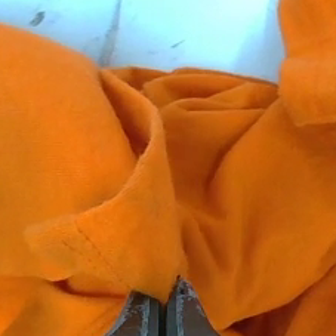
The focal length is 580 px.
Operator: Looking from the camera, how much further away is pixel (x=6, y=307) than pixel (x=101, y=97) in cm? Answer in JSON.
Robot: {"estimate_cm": 6.0}
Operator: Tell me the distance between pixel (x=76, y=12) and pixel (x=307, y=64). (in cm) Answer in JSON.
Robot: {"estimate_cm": 10.3}
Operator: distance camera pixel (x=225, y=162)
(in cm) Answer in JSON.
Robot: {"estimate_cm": 19.1}
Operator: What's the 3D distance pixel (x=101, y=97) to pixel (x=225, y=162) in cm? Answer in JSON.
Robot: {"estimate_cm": 4.6}
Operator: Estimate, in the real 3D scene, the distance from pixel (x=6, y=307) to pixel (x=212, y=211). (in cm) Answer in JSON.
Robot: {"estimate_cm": 10.5}
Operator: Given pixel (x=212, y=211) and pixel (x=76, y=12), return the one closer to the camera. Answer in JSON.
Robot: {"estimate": "pixel (x=212, y=211)"}
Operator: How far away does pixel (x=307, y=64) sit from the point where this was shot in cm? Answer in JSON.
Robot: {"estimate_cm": 18.5}
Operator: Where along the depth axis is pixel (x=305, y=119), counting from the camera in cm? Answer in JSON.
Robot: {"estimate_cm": 18.3}
